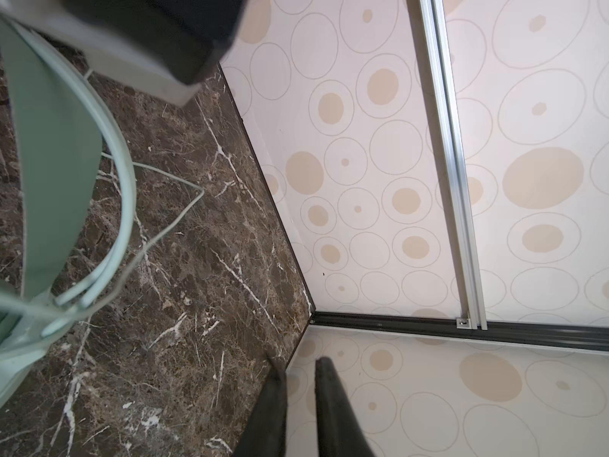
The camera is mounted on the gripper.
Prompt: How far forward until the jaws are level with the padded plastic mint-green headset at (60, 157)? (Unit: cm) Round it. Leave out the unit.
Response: 6

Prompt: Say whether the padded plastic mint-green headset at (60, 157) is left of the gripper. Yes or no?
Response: Yes.

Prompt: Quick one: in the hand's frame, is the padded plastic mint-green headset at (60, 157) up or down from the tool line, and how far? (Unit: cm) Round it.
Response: up: 6

